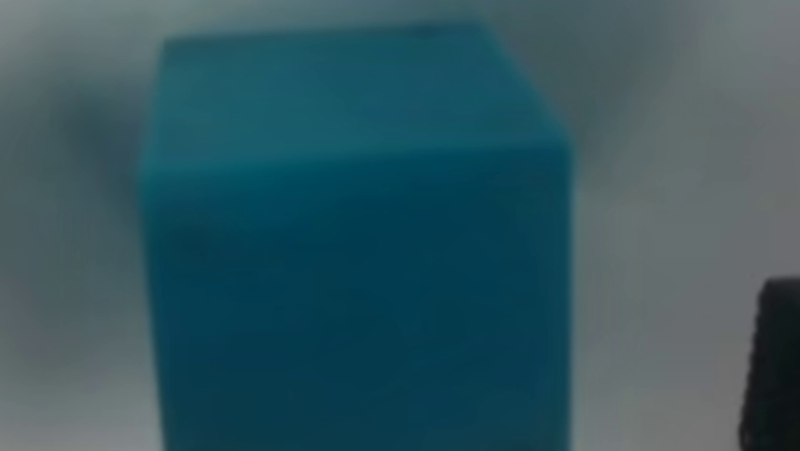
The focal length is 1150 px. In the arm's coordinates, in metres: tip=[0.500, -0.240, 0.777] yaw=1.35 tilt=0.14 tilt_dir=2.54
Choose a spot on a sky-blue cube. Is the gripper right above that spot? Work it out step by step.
Sky-blue cube: at (356, 268)
Where the gripper would land: (327, 360)
Offset right in the image ≈ 0.002 m
Offset up in the image ≈ 0.016 m
Image right, in the arm's axes = (cos(yaw), sin(yaw)) = (cos(1.35), sin(1.35)) = (0.219, 0.976)
Image up, in the arm's axes = (-sin(yaw), cos(yaw)) = (-0.976, 0.219)
Move = offset right × image right + offset up × image up = 0.002 × (0.219, 0.976) + 0.016 × (-0.976, 0.219) = (-0.015, 0.005) m
New position = tip + move = (0.500, -0.240) + (-0.015, 0.005) = (0.485, -0.235) m
Distance to move = √((-0.015)² + 0.005²) = 0.016 m
Lined up (within 0.02 m)? 0.016 < 0.02, so yes
